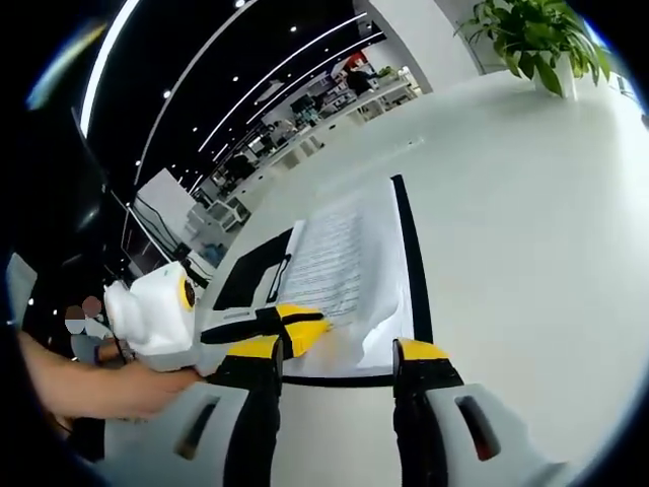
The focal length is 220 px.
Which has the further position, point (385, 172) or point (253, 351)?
point (385, 172)

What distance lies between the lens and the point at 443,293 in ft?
0.534

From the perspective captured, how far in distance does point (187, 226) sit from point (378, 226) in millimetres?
4481

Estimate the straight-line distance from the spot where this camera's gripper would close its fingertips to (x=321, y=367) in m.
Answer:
0.069

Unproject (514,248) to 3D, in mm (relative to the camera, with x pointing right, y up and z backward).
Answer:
(160, 0, -140)

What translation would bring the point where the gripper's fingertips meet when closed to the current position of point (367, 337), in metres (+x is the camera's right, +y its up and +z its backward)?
(0.024, -0.013, -0.041)

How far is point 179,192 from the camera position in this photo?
3.633 metres

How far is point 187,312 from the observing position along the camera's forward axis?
127 millimetres

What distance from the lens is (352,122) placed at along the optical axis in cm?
206.2

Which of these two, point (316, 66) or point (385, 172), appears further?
point (316, 66)

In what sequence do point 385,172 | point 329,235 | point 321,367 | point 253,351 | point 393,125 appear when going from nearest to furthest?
point 253,351 < point 321,367 < point 329,235 < point 385,172 < point 393,125

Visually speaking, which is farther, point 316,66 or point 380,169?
point 316,66

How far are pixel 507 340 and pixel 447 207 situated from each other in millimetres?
169

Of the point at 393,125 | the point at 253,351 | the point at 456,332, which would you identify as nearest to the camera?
the point at 253,351

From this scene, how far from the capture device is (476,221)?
18.7 centimetres

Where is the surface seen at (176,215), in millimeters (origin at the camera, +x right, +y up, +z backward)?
(-3168, 658, -3461)

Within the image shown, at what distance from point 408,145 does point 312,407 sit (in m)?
0.494

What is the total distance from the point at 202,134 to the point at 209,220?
253.8 cm

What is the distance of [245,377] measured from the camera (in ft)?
0.227

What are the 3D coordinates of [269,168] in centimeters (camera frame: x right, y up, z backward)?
(-81.7, 100.7, -251.3)

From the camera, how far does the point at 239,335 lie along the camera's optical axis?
17.5 cm

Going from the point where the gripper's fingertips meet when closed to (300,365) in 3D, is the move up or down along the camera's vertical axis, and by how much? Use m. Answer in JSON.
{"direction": "down", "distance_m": 0.055}

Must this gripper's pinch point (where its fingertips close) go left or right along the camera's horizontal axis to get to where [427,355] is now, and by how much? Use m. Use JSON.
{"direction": "right", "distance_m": 0.039}

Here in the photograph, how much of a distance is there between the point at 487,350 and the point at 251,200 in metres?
3.030

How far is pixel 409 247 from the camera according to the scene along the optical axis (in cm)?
22.2

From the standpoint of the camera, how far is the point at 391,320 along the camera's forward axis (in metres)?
0.165

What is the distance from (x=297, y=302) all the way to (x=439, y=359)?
0.667 feet
